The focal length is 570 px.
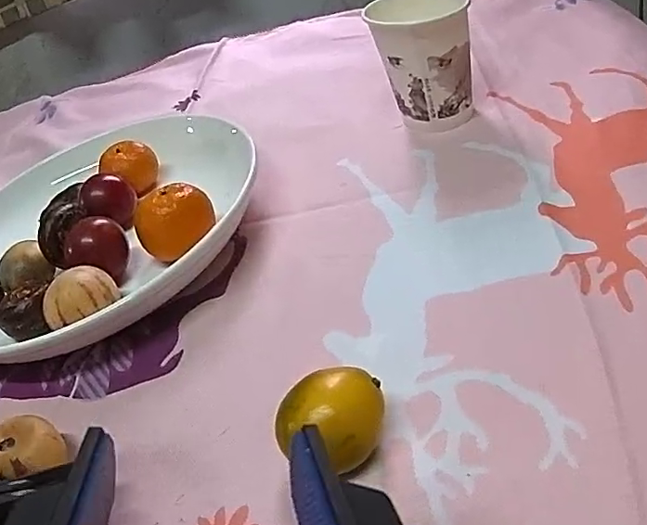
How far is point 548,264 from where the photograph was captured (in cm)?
25.8

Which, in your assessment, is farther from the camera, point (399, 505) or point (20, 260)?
point (20, 260)

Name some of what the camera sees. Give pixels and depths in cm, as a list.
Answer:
- pink cloth (630, 436): 18.3 cm

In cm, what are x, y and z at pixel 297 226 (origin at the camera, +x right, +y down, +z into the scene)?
(-1.5, -2.1, 33.5)

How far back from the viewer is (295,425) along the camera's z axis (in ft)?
0.636

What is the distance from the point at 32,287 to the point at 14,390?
64mm

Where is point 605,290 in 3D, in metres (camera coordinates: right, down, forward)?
(0.128, 0.010, 0.235)

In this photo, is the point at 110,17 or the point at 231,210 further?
the point at 110,17

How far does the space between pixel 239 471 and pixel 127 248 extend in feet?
0.519

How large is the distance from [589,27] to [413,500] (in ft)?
1.435

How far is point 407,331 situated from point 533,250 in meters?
0.076

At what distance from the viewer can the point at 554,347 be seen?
222 mm

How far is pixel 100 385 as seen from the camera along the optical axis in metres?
0.268

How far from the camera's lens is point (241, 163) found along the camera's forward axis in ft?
1.188

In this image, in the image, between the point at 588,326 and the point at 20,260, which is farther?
the point at 20,260

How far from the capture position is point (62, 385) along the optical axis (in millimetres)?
273

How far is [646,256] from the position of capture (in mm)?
240

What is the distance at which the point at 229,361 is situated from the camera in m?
0.264
